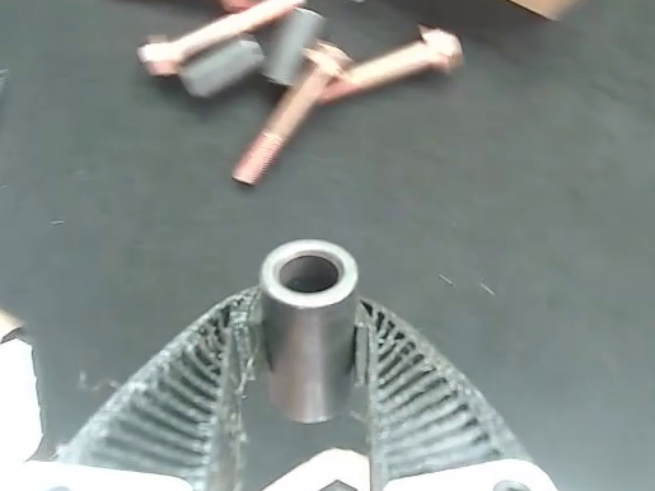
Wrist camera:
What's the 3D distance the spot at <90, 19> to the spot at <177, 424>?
about 0.268 metres
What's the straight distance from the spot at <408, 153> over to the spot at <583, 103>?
about 0.086 metres
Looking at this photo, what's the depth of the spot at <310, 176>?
about 0.289 metres
